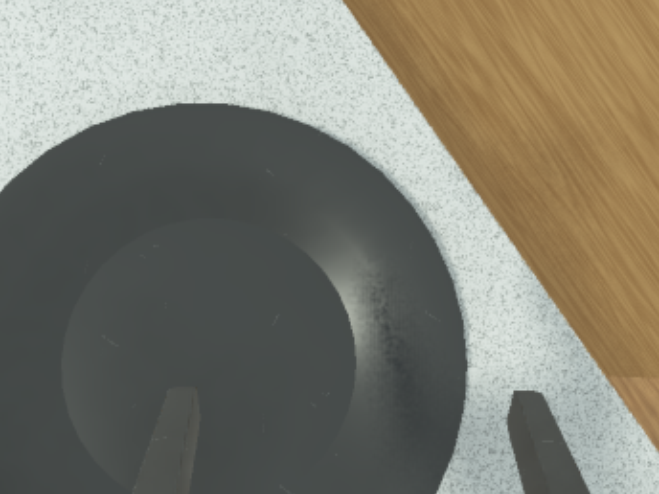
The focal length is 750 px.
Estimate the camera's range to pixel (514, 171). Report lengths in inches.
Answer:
roughly 40.0 in
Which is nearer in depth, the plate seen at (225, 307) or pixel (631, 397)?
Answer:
the plate seen at (225, 307)
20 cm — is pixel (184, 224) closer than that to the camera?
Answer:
no
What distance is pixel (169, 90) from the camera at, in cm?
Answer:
roughly 35.3 cm
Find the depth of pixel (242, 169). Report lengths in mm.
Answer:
roughly 344 mm
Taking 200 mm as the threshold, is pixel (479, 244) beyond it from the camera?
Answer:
yes
